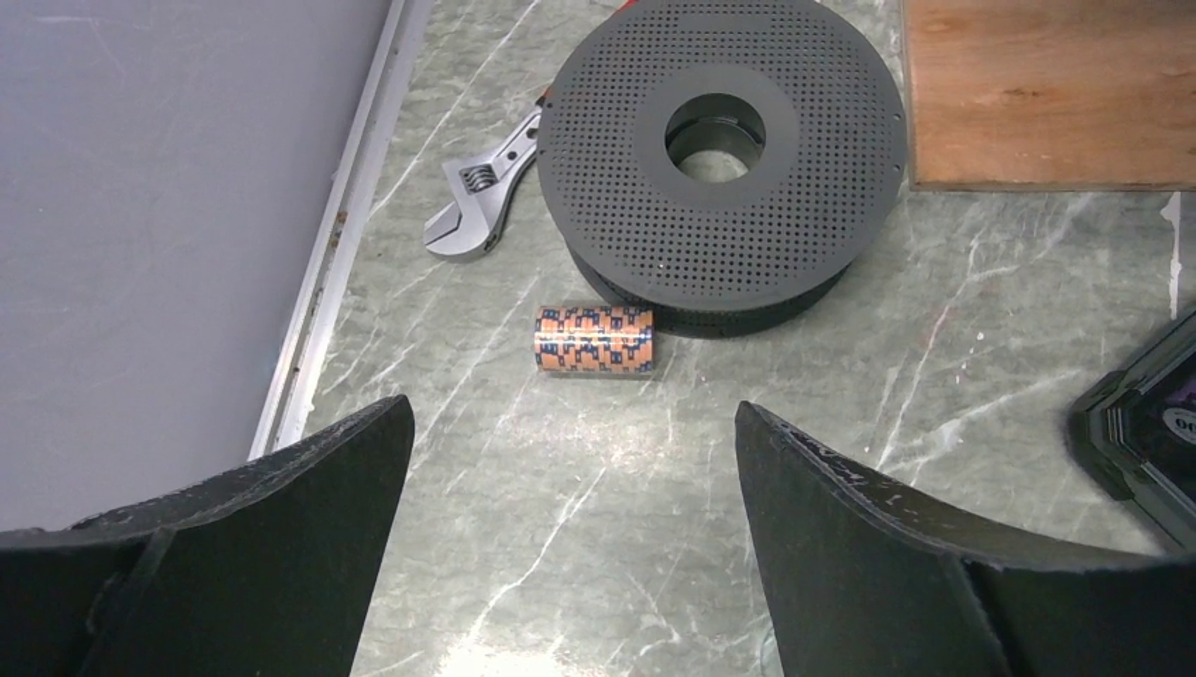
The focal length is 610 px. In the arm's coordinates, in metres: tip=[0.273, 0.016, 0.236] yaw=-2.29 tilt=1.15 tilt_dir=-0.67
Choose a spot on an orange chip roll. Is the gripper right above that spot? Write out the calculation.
Orange chip roll: at (594, 340)
Spot straight below the gripper: (626, 469)
Gap right in the image ~ -0.015 m
Gap up in the image ~ 0.068 m
Image right, in the arm's axes = (cos(yaw), sin(yaw)) = (cos(-2.29), sin(-2.29)) = (-0.659, -0.752)
Image up, in the arm's axes = (-sin(yaw), cos(yaw)) = (0.752, -0.659)
Move = gap right * image right + gap up * image up = -0.015 * (-0.659, -0.752) + 0.068 * (0.752, -0.659) = (0.061, -0.034) m
Goal = tip + move = (0.273, 0.016) + (0.061, -0.034) = (0.334, -0.018) m
Length of the move = sqrt(0.061**2 + (-0.034)**2) = 0.070 m
Lined up (within 0.02 m)? 0.070 >= 0.02, so no
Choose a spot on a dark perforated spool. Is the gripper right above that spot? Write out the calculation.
Dark perforated spool: at (722, 155)
Spot straight below the gripper: (626, 469)
Gap right in the image ~ 0.064 m
Gap up in the image ~ 0.201 m
Image right, in the arm's axes = (cos(yaw), sin(yaw)) = (cos(-2.29), sin(-2.29)) = (-0.659, -0.752)
Image up, in the arm's axes = (-sin(yaw), cos(yaw)) = (0.752, -0.659)
Move = gap right * image right + gap up * image up = 0.064 * (-0.659, -0.752) + 0.201 * (0.752, -0.659) = (0.109, -0.181) m
Goal = tip + move = (0.273, 0.016) + (0.109, -0.181) = (0.382, -0.165) m
Length of the move = sqrt(0.109**2 + (-0.181)**2) = 0.211 m
Lined up (within 0.02 m)? 0.211 >= 0.02, so no
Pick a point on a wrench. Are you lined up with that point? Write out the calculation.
Wrench: at (480, 212)
Spot straight below the gripper: (626, 469)
Gap right in the image ~ -0.094 m
Gap up in the image ~ 0.164 m
Image right, in the arm's axes = (cos(yaw), sin(yaw)) = (cos(-2.29), sin(-2.29)) = (-0.659, -0.752)
Image up, in the arm's axes = (-sin(yaw), cos(yaw)) = (0.752, -0.659)
Move = gap right * image right + gap up * image up = -0.094 * (-0.659, -0.752) + 0.164 * (0.752, -0.659) = (0.185, -0.037) m
Goal = tip + move = (0.273, 0.016) + (0.185, -0.037) = (0.458, -0.021) m
Length of the move = sqrt(0.185**2 + (-0.037)**2) = 0.189 m
Lined up (within 0.02 m)? 0.189 >= 0.02, so no
